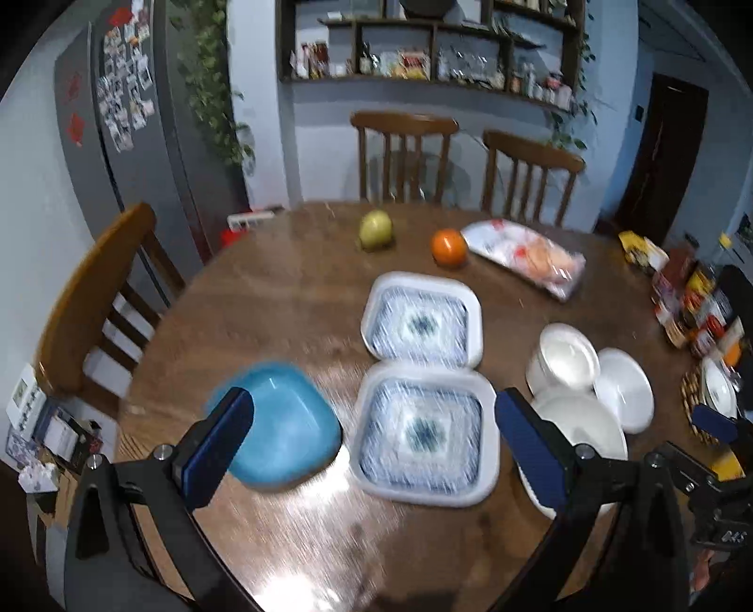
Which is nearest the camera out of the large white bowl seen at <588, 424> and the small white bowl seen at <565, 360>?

The large white bowl.

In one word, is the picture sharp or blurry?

Blurry

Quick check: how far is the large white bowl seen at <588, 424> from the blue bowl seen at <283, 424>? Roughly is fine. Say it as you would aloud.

Three hundred thirty-eight millimetres.

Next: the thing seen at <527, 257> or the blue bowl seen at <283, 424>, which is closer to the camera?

The blue bowl.

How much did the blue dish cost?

Can't tell from the photo.

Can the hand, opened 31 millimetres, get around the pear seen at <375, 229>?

No.

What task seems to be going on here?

A gripper seems to be handling or arranging dishes on a dining table.

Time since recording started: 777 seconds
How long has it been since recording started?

777 seconds

